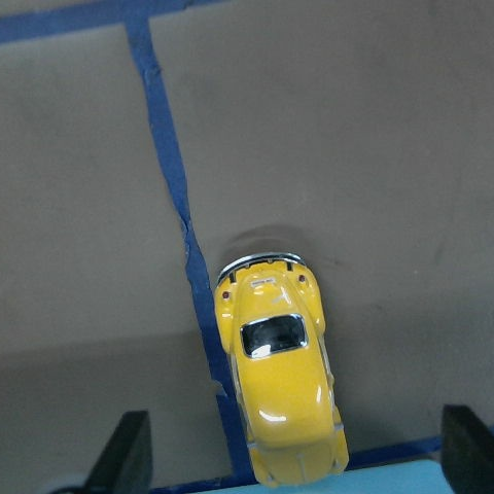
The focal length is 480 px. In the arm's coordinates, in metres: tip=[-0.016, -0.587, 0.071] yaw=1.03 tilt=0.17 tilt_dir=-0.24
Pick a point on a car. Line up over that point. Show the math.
Car: pixel (268, 298)
Where the gripper would land: (282, 364)
Error right in the picture ≈ -0.004 m
Error up in the picture ≈ 0.024 m
Picture right, in the arm's axes = (cos(yaw), sin(yaw)) = (cos(1.03), sin(1.03)) = (0.515, 0.857)
Picture up, in the arm's axes = (-sin(yaw), cos(yaw)) = (-0.857, 0.515)
Move = error right × picture right + error up × picture up = -0.004 × (0.515, 0.857) + 0.024 × (-0.857, 0.515) = (-0.023, 0.009) m
Goal = tip + move = (-0.016, -0.587) + (-0.023, 0.009) = (-0.039, -0.578) m
Length of the move = √((-0.023)² + 0.009²) = 0.025 m
Lined up before the move (within 0.02 m)? 0.025 ≥ 0.02, so no
